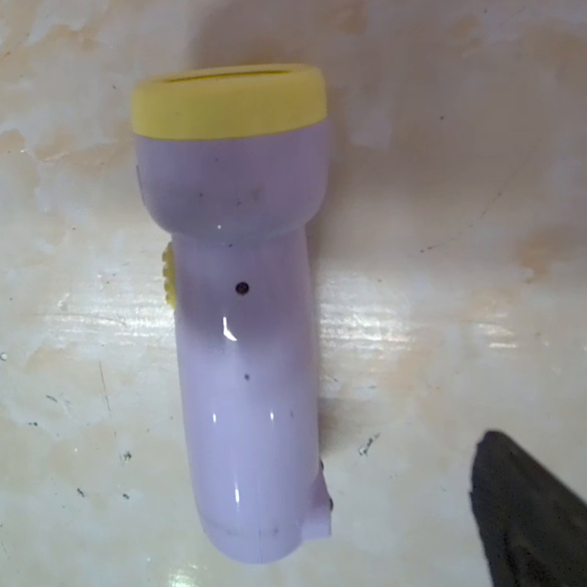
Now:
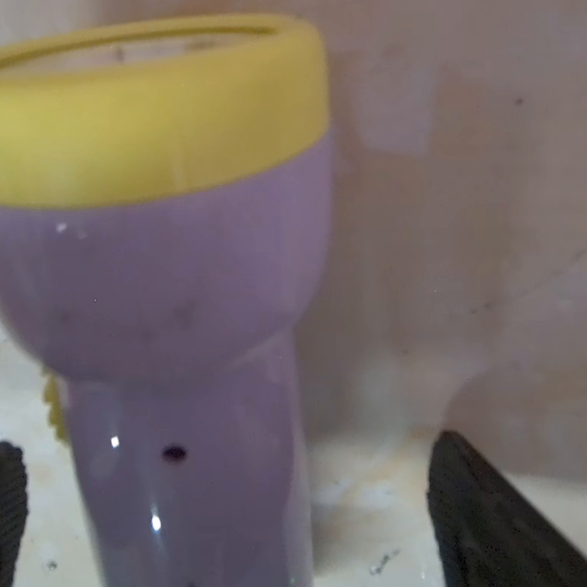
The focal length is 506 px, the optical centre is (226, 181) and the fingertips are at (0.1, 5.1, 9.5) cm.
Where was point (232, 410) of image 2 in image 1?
[273, 265]
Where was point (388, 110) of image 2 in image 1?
[365, 121]
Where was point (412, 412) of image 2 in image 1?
[384, 323]
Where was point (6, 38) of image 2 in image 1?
[140, 75]
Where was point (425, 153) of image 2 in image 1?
[388, 148]
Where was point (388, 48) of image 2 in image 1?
[365, 85]
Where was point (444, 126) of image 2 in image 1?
[398, 131]
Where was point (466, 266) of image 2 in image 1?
[415, 221]
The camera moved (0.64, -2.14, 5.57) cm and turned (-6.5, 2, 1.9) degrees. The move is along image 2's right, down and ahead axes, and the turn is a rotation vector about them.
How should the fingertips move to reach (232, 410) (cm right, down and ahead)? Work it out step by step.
Same point in image 1: (273, 265)
Lens distortion: small
Without the rotation = (273, 265) rotated by (6.5, -2, -1.9) degrees = (257, 205)
Disparity in y = 205 - 410 = -205 px
Pixels from centre = 205 - 181 = 24 px
Depth = (focal length * move down - pixels from centre * move ahead) / disparity = (506 * (-2.14) - 24 * 5.57) / (-205) = (-1082.84 - 133.68) / (-205) = -1216.52 / (-205) = 5.9 cm
Right of the camera: about 0.1 cm
Down from the camera: about 2.5 cm
From the fingertips = (right, down, depth) - fingertips = (0.1, 2.5, 5.9) - (0.1, 5.1, 9.5) = (0.0, -2.6, -3.6) cm
Between the fingers? no
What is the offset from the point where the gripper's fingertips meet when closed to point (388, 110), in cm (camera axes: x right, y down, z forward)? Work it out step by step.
Same point in image 1: (365, 121)
Lens distortion: small, but non-square pixels can throw off triangulation
Depth by eye: about 8.3 cm
Right of the camera = (x - centre x) * depth / focal length = (388 - 226) * 8.3 / 506 = 2.7 cm
Down from the camera = (y - centre y) * depth / focal length = (110 - 181) * 8.3 / 506 = -1.2 cm
From the fingertips = (right, down, depth) - fingertips = (2.7, -1.2, 8.3) - (0.1, 5.1, 9.5) = (2.6, -6.3, -1.2) cm
Between the fingers? no
